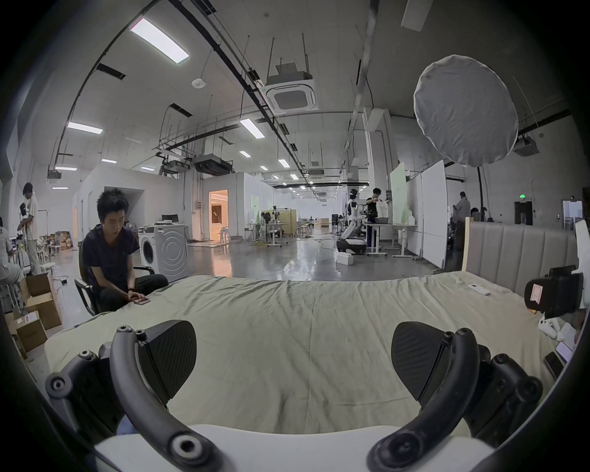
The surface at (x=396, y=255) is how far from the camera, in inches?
I'd say 137.4 inches.

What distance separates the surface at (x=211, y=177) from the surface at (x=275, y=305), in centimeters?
Straight line: 803.8 centimeters.

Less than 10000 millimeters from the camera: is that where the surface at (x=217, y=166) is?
Yes

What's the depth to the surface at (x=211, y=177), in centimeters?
Depth: 716.2 centimeters.

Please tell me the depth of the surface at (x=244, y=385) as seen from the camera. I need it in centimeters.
Somewhere near 29.4 centimeters.

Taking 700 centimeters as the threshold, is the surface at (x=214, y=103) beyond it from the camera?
No

